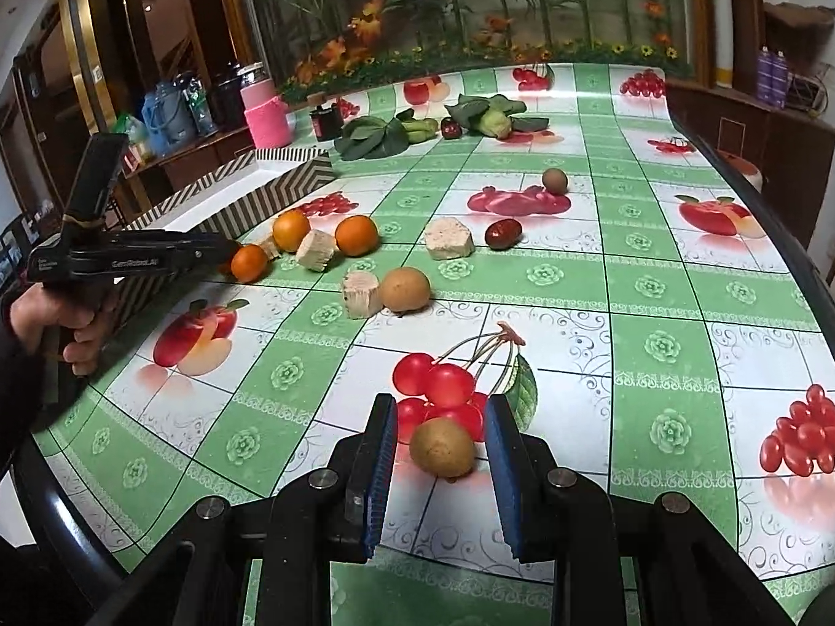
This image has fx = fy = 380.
- Grasp planning: width of the orange at <357, 238>?
- 0.032 m.
- What gripper opening do I need for the small round tan fruit at <443, 449>?
- 0.024 m.
- Please estimate how far the orange at <357, 238> lies from the small round tan fruit at <443, 449>.
- 0.183 m.
